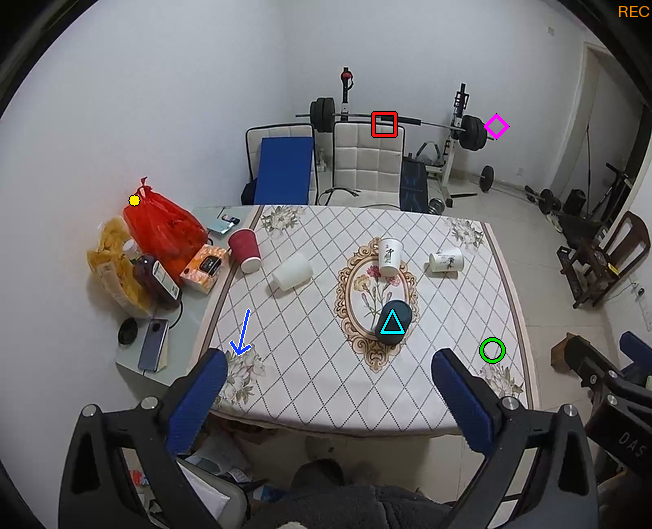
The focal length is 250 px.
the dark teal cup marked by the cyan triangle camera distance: 476 millimeters
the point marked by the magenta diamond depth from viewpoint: 1758 millimeters
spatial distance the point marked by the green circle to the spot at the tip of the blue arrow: 625 millimeters
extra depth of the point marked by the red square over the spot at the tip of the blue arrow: 631 millimeters
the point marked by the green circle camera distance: 512 millimeters
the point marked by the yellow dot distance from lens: 521 millimeters
